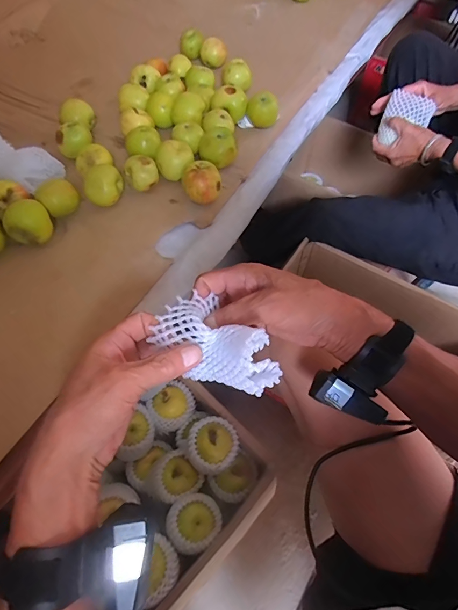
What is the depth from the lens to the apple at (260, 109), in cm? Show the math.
Edge pixels: (262, 91), (262, 129)
True size across the line of sight ≈ 6.9 cm
Size in the image = 129 - 91 = 38 px
Focal length ≈ 370 px
Depth = focal length · true size / size in the image = 370 · 6.9 / 38 = 67.2 cm
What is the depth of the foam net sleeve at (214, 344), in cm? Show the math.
Edge pixels: (165, 305), (275, 386)
True size across the line of sight ≈ 11.1 cm
Size in the image = √((275 - 165)² + (386 - 305)²) = 137 px
Depth = focal length · true size / size in the image = 370 · 11.1 / 137 = 30.0 cm
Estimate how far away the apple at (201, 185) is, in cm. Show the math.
Edge pixels: (201, 160), (201, 204)
True size across the line of sight ≈ 6.9 cm
Size in the image = 204 - 160 = 44 px
Depth = focal length · true size / size in the image = 370 · 6.9 / 44 = 58.0 cm
